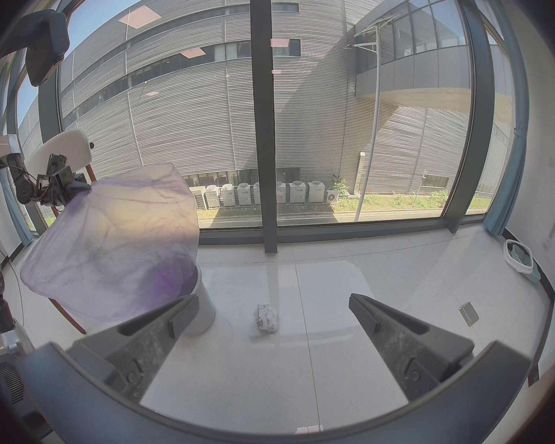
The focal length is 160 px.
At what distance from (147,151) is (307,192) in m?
0.887

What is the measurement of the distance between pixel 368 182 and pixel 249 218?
69.9 cm

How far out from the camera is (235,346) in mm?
463

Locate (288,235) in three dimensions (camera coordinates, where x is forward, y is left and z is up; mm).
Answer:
(881, -59, -76)

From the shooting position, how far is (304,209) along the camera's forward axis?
887mm

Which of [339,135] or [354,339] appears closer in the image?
[354,339]

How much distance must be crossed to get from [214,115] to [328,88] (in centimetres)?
51.3

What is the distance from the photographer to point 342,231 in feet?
2.933

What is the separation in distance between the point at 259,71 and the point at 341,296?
0.893 meters

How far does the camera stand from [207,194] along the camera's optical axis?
32.11 inches

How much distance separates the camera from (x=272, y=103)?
46.7 cm

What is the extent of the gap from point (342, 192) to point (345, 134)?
0.999 ft

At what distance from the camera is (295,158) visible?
0.731 metres

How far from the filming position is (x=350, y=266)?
0.737 meters

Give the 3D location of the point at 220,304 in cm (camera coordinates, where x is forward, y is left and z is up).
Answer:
(59.1, 23.1, -33.7)

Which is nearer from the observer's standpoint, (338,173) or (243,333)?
(243,333)

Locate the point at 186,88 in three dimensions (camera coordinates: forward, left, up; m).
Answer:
(0.516, 0.401, 0.588)

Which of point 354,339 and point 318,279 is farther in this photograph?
point 318,279

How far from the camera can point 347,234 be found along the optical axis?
89.4 centimetres

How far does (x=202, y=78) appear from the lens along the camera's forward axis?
1.649 ft

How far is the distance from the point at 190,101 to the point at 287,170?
0.564 m
